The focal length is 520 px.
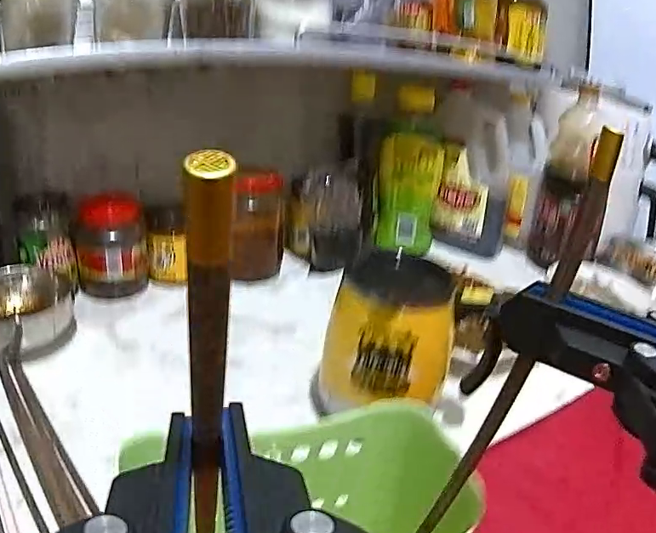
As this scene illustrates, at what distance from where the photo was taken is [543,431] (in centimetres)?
42.9

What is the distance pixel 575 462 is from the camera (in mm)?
393

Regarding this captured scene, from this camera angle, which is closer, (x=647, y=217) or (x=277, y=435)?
(x=277, y=435)

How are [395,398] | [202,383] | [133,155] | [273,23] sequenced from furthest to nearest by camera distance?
[133,155] > [273,23] > [395,398] > [202,383]

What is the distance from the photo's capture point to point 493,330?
378 millimetres

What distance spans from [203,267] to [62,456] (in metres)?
0.347

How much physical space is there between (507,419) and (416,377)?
0.450ft

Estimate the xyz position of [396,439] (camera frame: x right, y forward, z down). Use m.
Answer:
(0.035, 0.241, 0.081)

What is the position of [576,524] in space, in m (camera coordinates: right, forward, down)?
(0.200, 0.332, 0.184)

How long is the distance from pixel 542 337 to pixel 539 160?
28.38 inches

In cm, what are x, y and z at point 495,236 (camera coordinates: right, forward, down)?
(26.5, 79.4, -4.8)

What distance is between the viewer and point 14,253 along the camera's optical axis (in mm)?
527

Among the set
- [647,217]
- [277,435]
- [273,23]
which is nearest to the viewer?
[277,435]

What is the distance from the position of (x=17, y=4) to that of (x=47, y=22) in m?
0.035

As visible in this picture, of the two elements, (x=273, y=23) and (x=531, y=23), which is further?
(x=531, y=23)

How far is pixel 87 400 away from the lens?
40.3 cm

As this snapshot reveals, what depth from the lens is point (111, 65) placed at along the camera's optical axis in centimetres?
41.7

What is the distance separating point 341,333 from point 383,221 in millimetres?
407

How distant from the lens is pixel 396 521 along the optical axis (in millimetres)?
247

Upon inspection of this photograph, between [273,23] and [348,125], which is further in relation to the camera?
[348,125]

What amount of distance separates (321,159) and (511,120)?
1.080 ft

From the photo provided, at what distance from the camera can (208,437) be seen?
102 mm

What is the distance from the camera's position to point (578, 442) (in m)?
0.417
